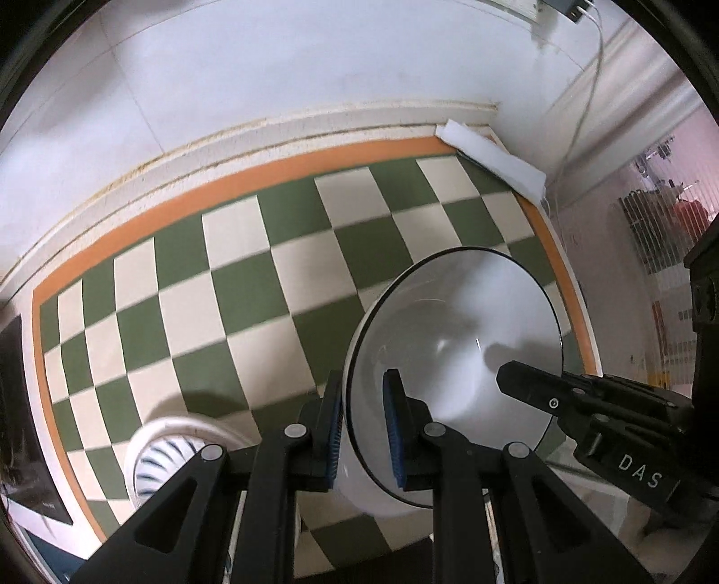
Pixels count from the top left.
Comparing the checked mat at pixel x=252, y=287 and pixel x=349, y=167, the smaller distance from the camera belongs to the checked mat at pixel x=252, y=287.
